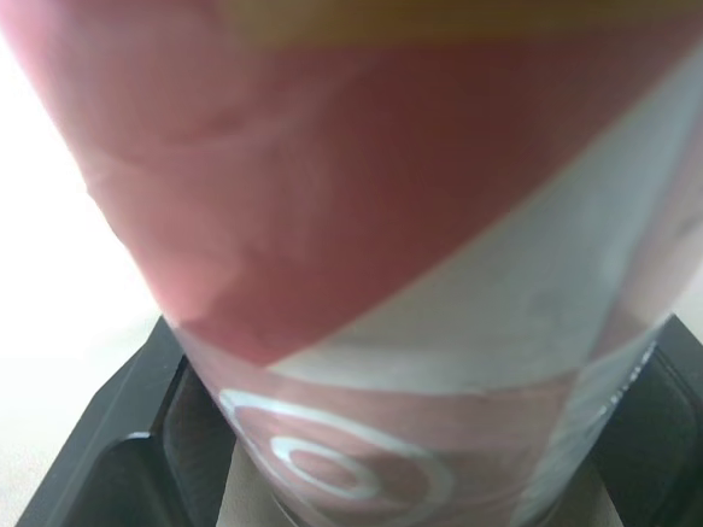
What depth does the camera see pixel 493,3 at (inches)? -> 1.3in
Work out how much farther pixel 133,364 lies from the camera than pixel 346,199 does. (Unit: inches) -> 0.9in
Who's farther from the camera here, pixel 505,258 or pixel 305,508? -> pixel 305,508
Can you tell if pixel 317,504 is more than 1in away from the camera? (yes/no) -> yes
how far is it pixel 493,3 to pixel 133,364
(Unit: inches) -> 2.4in
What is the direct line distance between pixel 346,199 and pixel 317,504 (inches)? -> 1.7in
